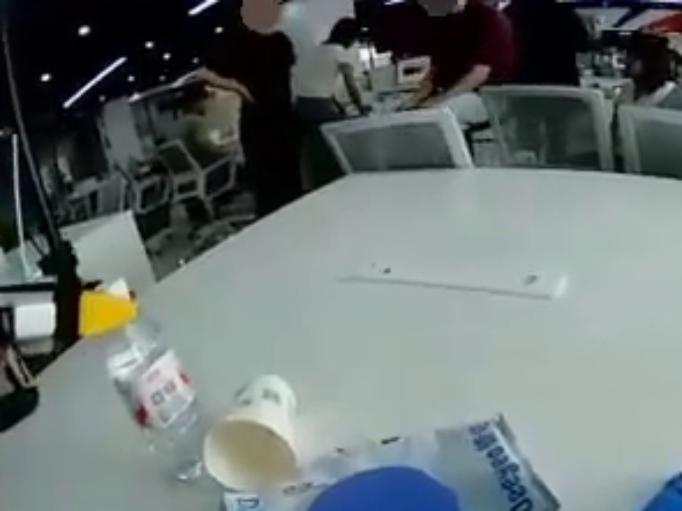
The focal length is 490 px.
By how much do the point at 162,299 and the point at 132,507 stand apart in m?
0.521

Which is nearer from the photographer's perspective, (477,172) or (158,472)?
(158,472)

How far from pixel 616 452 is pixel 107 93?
5.829 m

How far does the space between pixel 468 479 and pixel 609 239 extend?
508 millimetres

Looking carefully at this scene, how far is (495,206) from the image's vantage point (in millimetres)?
879

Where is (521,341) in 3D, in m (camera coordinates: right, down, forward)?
(0.182, 0.084, 0.464)

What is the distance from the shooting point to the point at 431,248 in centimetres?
74.9

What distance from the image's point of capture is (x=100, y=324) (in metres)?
0.322

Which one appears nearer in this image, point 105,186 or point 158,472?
point 158,472

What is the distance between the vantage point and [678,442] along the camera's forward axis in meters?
0.284

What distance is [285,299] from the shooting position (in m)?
0.701

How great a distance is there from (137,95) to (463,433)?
5620 mm

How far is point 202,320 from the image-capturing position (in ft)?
2.374

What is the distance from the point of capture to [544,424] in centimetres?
34.8

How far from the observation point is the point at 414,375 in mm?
454

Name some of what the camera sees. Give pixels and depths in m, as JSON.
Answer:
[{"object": "tipped paper cup", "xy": [250, 435], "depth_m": 0.355}]

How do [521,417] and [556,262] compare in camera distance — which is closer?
[521,417]

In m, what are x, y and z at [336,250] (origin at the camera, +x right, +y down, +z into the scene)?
(-0.008, -0.008, 0.843)
